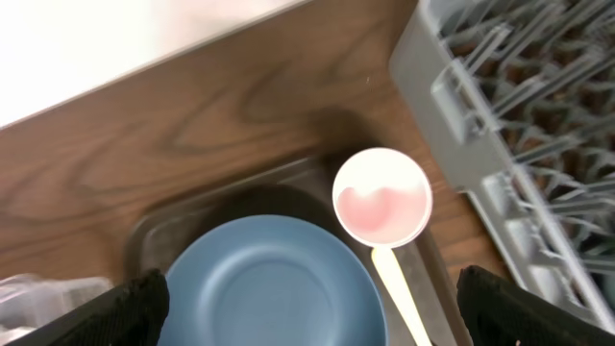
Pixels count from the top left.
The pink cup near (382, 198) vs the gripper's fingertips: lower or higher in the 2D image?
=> higher
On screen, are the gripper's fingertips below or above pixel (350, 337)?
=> above
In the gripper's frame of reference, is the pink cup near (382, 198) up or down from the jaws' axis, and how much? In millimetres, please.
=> 73 mm down
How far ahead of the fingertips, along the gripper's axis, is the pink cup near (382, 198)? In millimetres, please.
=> about 174 mm
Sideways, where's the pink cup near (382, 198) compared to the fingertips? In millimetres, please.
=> 67 mm to the right
